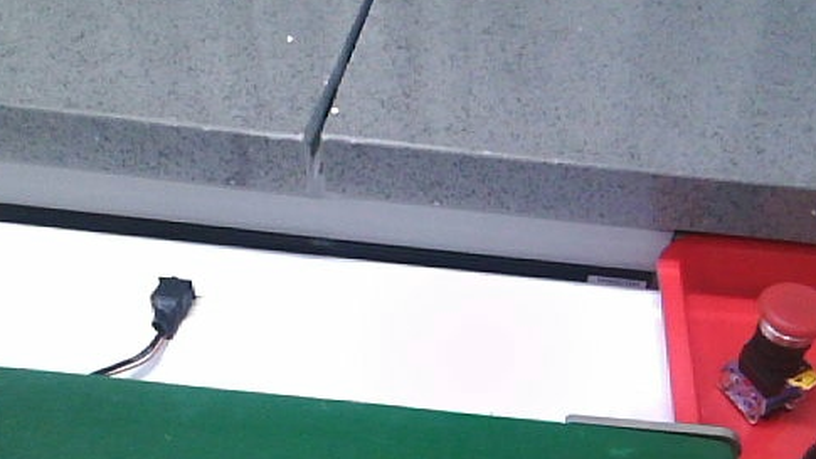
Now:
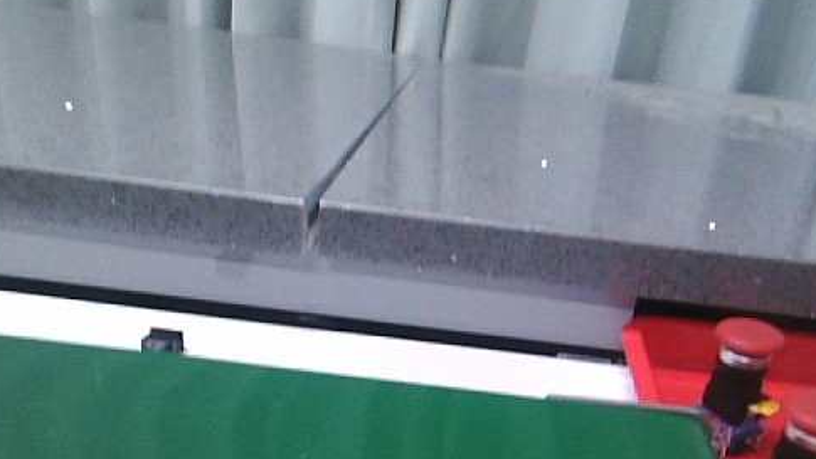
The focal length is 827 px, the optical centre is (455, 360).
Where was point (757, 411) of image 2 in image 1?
[796, 384]
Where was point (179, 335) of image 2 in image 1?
[188, 286]
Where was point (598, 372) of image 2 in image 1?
[630, 301]
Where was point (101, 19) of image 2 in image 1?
out of view
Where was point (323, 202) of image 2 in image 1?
[326, 135]
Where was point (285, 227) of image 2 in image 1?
[286, 164]
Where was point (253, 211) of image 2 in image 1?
[249, 147]
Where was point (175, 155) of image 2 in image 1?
[158, 63]
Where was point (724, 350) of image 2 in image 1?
[765, 324]
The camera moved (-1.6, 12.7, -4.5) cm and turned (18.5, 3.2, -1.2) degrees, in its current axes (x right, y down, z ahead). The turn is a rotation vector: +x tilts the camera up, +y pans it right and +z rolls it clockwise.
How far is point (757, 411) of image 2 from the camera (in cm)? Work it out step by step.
Same point in image 1: (796, 384)
Lens distortion: small
Corrected for the turn = (796, 384) rotated by (-18.5, -3.2, 1.2) degrees = (760, 667)
Shift in y = 667 - 411 = 256 px
Pixels from centre = 667 - 360 = 307 px
Depth = (focal length · move down - pixels from centre · move ahead) / shift = (827 · 12.7 - 307 · (-4.5)) / 256 = (10502.9 - (-1381.5)) / 256 = 11884.4 / 256 = 46.4 cm
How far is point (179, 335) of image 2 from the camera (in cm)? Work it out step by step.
Same point in image 1: (188, 286)
Lens distortion: small
Corrected for the turn = (188, 286) rotated by (-18.5, -3.2, 1.2) degrees = (128, 552)
Shift in y = 552 - 335 = 217 px
Pixels from centre = 552 - 360 = 192 px
Depth = (focal length · move down - pixels from centre · move ahead) / shift = (827 · 12.7 - 192 · (-4.5)) / 217 = (10502.9 - (-864)) / 217 = 11366.9 / 217 = 52.4 cm
